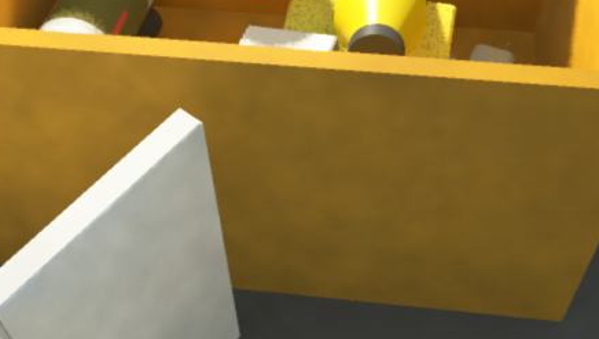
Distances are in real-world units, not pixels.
distance between the spot at pixel [503, 32] and the spot at pixel [199, 261]: 0.36 m
the spot at pixel [127, 136] to the spot at pixel [250, 40] dist: 0.10 m
distance from camera to the spot at pixel [532, 13]: 0.70 m
point-to-point distance the spot at pixel [290, 121]–the spot at pixel [39, 254]: 0.14 m
depth margin the spot at pixel [127, 136] over the spot at pixel [39, 254]: 0.11 m
